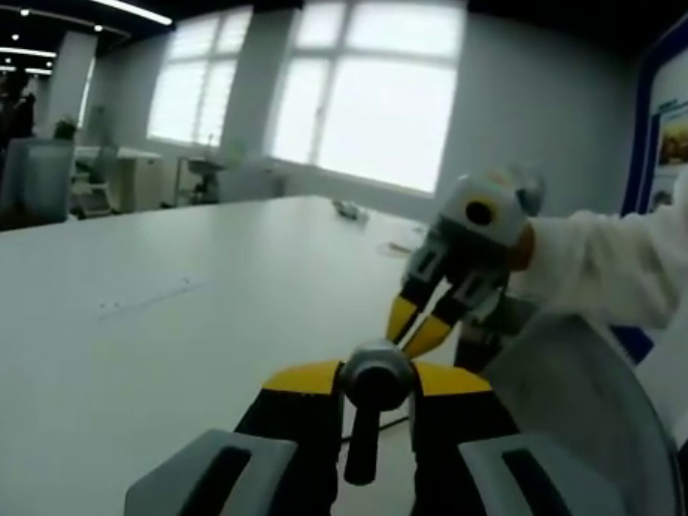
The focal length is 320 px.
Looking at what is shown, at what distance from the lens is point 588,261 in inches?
11.02

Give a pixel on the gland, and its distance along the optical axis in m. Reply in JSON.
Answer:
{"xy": [378, 372], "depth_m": 0.090}

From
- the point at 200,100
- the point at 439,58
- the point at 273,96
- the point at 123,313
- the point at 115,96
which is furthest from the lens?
the point at 115,96

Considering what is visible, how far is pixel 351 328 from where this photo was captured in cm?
65.6

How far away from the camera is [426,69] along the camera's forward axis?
2.199 metres

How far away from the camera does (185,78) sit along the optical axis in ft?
10.444

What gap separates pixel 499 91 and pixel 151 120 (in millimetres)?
4317

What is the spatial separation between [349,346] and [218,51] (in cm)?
376.1

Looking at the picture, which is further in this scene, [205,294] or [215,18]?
[215,18]

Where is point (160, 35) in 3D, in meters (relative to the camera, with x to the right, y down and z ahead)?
(-2.867, -3.140, 3.232)

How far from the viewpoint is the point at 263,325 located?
23.69 inches

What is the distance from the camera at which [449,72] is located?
6.985 ft

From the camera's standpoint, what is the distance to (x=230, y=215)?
1.325 meters

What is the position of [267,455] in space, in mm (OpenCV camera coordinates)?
(-17, 44, 58)

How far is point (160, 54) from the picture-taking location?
10.767ft

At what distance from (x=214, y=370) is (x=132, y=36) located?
228.80 inches

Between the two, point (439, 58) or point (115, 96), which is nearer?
point (439, 58)

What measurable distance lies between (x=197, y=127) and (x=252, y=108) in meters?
0.881
